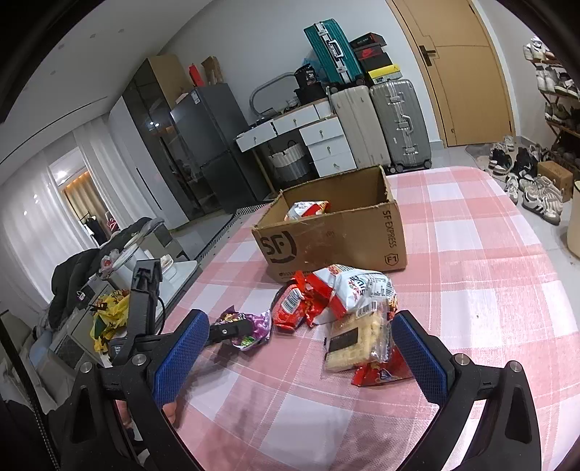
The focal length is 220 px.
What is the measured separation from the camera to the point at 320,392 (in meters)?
0.216

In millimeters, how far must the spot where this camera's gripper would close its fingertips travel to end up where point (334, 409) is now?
153

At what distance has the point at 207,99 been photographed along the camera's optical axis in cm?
197.3

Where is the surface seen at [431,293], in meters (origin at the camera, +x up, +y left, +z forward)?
(-0.058, -0.178, 0.260)

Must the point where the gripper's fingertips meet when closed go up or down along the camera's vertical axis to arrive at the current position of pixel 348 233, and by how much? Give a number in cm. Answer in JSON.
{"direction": "up", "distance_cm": 6.0}

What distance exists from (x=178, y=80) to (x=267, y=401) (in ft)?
11.448

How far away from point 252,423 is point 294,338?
0.446ft

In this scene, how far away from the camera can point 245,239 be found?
0.635 meters

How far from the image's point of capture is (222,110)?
2165 mm

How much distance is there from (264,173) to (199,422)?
258.2 cm

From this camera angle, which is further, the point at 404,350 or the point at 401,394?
the point at 401,394

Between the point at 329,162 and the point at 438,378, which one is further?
the point at 329,162

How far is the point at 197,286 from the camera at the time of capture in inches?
21.33

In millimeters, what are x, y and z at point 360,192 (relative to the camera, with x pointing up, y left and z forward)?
(118, -121, 425)

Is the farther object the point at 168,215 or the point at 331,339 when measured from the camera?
the point at 168,215

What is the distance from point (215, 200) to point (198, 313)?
327.1 cm

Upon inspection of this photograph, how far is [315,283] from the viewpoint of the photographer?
29.1cm

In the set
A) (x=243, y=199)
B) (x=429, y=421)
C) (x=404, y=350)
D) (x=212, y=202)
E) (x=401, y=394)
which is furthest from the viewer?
(x=212, y=202)

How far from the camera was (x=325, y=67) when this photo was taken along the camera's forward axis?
1490 millimetres

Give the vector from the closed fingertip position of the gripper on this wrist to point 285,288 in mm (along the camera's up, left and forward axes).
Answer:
(-17, 22, 189)

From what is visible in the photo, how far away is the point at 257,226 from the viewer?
36.1cm

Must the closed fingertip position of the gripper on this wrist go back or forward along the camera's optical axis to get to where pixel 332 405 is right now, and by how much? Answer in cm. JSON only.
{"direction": "forward", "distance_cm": 6.8}

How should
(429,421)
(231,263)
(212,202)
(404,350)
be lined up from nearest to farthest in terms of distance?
(404,350) < (429,421) < (231,263) < (212,202)

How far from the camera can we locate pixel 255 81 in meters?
2.118

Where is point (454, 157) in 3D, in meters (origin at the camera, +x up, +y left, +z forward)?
(0.924, -1.533, 1.666)

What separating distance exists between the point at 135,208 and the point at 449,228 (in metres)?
4.333

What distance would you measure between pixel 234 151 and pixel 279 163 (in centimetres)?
59.4
